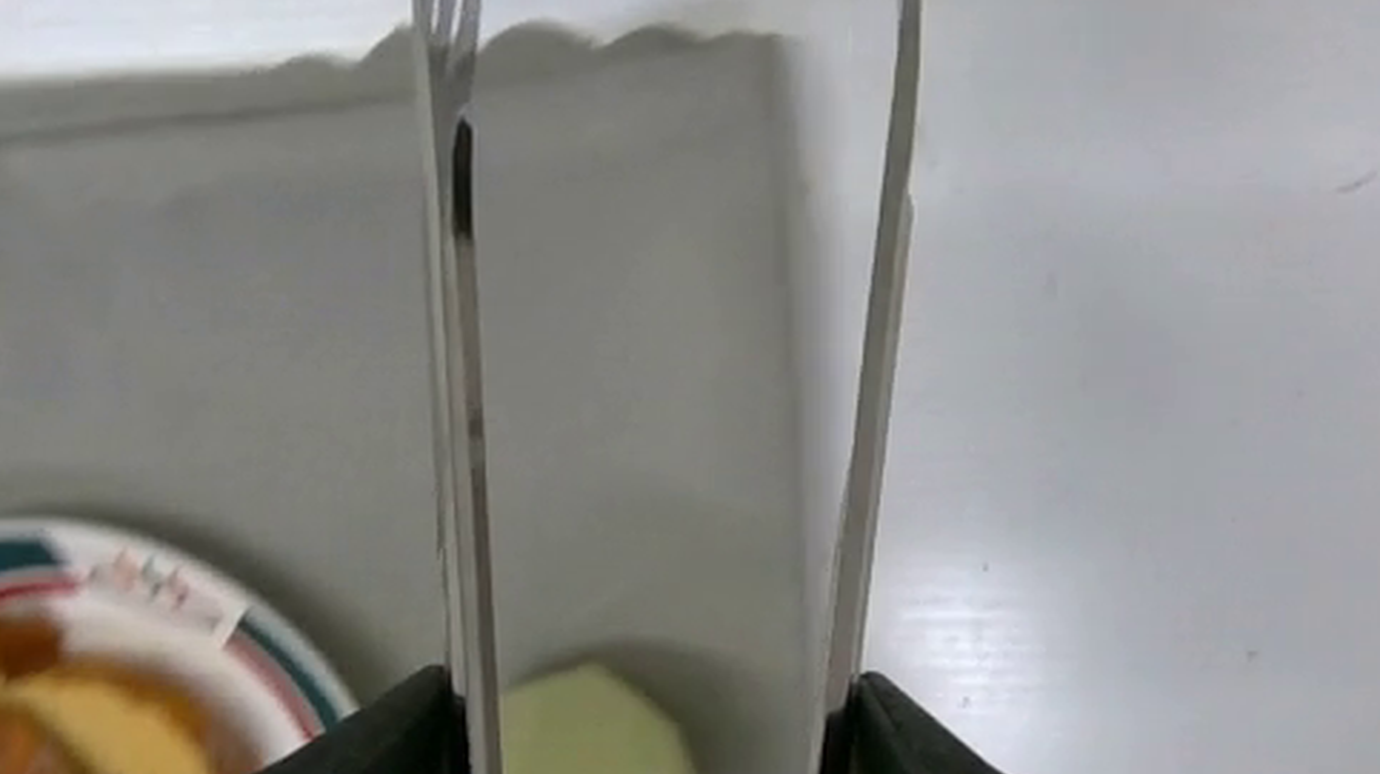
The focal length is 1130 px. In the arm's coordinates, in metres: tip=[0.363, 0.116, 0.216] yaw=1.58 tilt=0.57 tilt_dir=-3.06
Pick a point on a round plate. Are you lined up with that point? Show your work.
Round plate: pixel (127, 595)
Spot straight below the gripper: (707, 435)
Gap right in the image ~ -0.178 m
Gap up in the image ~ -0.051 m
Image right, in the arm's axes = (cos(yaw), sin(yaw)) = (cos(1.58), sin(1.58)) = (-0.009, 1.000)
Image up, in the arm's axes = (-sin(yaw), cos(yaw)) = (-1.000, -0.009)
Move = gap right * image right + gap up * image up = -0.178 * (-0.009, 1.000) + (-0.051) * (-1.000, -0.009) = (0.053, -0.178) m
New position = tip + move = (0.363, 0.116) + (0.053, -0.178) = (0.416, -0.062) m
Distance to move = sqrt(0.053**2 + (-0.178)**2) = 0.186 m
Lined up (within 0.02 m)? 0.186 >= 0.02, so no
